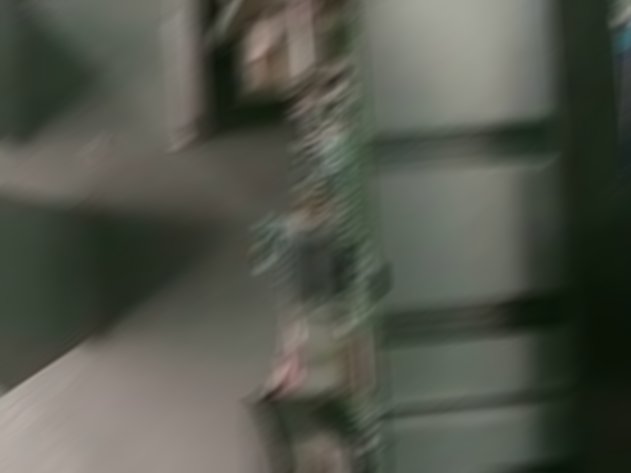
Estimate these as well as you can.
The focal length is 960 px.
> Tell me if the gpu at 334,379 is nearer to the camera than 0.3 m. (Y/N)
Y
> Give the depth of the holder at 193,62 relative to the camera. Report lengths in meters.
0.176 m
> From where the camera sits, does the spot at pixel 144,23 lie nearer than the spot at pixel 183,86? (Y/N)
N
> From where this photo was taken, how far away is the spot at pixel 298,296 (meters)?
0.147 m
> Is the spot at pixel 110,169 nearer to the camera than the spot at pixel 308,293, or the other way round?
the spot at pixel 308,293
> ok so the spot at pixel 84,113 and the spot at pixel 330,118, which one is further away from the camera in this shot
the spot at pixel 84,113
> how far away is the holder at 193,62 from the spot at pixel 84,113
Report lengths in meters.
0.046 m
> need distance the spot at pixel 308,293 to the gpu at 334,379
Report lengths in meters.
0.014 m
